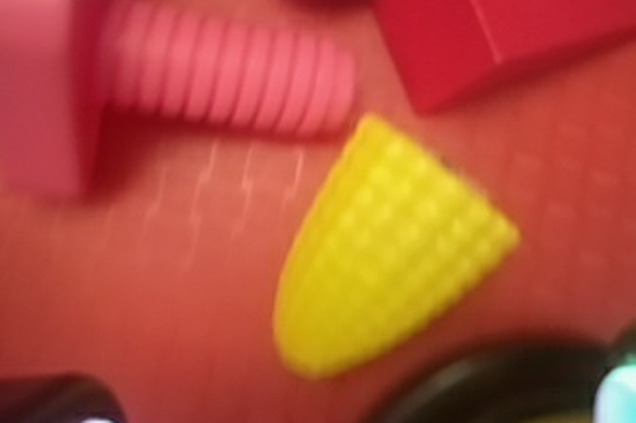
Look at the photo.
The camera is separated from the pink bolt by 3.1 in.
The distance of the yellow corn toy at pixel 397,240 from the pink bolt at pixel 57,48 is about 2.1 in.
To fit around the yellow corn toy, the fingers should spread 1.0 in.
